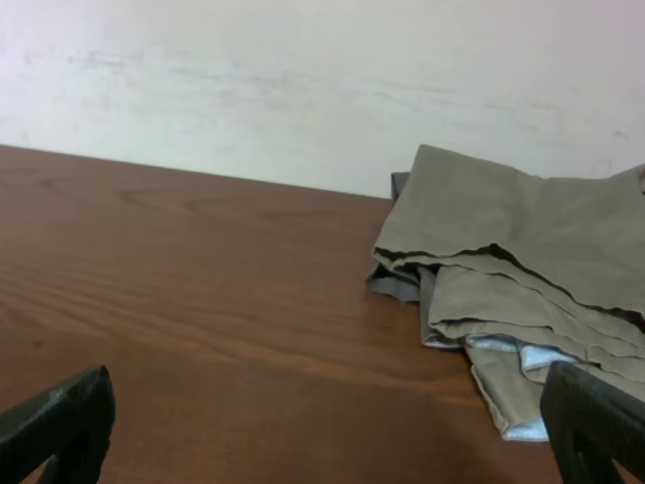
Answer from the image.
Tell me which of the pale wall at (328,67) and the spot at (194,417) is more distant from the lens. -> The pale wall at (328,67).
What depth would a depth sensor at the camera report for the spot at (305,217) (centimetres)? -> Approximately 55.1 centimeters.
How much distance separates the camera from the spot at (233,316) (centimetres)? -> Approximately 37.7 centimeters.
